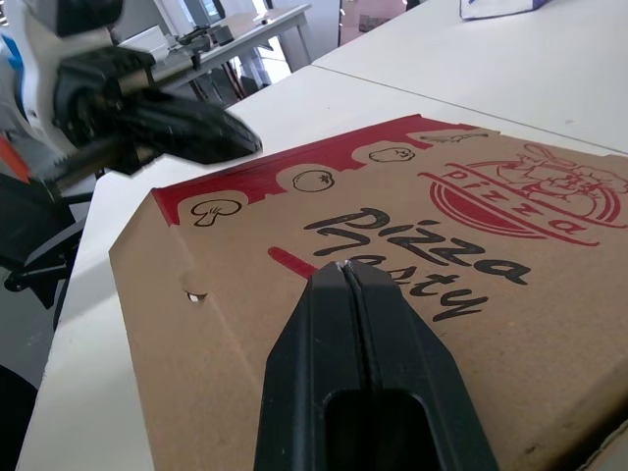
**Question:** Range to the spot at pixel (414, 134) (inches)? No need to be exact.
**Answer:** 9

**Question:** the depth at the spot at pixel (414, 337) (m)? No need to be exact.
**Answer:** 0.07

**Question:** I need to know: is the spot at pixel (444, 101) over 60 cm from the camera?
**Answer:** no

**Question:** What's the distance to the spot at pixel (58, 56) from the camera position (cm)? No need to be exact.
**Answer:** 19

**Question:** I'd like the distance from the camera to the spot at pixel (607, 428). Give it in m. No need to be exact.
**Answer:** 0.08

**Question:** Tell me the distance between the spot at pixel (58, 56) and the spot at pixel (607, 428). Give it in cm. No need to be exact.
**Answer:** 25

